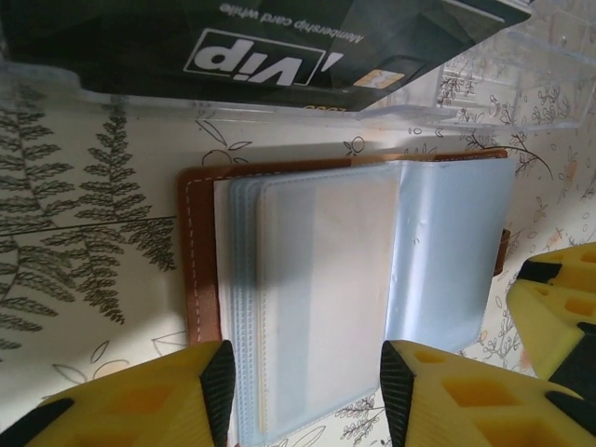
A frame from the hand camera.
### Tell me: pixel x=157, y=369 or pixel x=322, y=267, which is nearer the camera?
A: pixel x=157, y=369 B: pixel x=322, y=267
A

### Tell me: pixel x=445, y=305 or pixel x=239, y=357, which is nearer the camera?
A: pixel x=445, y=305 B: pixel x=239, y=357
B

### Tell me: pixel x=115, y=292 or pixel x=563, y=42, which is nearer the camera?
A: pixel x=115, y=292 B: pixel x=563, y=42
A

### How far does pixel x=26, y=191 lie from the point of view of this shot?
A: 0.080 m B: 0.038 m
A

